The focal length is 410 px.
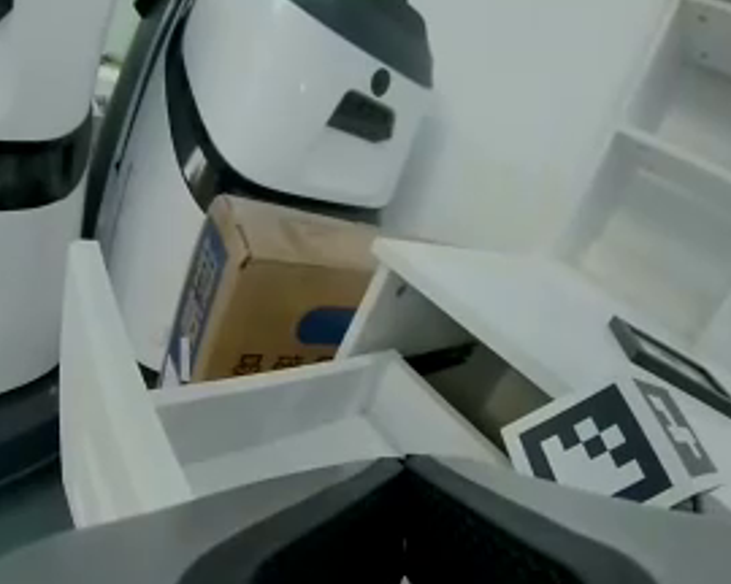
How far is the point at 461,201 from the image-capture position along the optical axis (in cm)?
99.4

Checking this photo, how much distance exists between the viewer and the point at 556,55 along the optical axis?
79.6 centimetres

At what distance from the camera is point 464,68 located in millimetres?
974

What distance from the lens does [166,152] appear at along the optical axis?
660mm

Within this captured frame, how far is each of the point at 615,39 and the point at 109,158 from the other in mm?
1147

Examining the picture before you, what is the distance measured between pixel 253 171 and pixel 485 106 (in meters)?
0.624

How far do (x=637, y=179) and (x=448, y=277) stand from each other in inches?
23.89

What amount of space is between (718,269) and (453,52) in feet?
2.802

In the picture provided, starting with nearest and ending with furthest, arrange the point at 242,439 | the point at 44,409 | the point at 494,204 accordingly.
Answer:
1. the point at 242,439
2. the point at 44,409
3. the point at 494,204

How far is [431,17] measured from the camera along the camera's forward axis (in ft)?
3.419

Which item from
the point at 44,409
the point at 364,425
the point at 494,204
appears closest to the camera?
the point at 364,425

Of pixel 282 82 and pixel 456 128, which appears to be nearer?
pixel 282 82

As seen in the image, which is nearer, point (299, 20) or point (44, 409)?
point (299, 20)

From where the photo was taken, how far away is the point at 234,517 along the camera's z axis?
78mm

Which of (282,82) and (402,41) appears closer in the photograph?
(282,82)

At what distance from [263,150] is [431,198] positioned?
0.534 m

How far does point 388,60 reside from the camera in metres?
0.692

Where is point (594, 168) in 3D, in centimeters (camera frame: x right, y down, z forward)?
(34.9, -18.5, 54.8)

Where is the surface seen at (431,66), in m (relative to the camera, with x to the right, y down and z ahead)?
(0.140, -0.496, 0.805)

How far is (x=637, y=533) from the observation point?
0.202 ft

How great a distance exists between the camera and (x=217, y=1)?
59.4 centimetres

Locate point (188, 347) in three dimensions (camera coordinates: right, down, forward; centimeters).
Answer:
(-24.0, 7.7, 54.1)

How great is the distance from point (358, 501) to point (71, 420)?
0.212 m
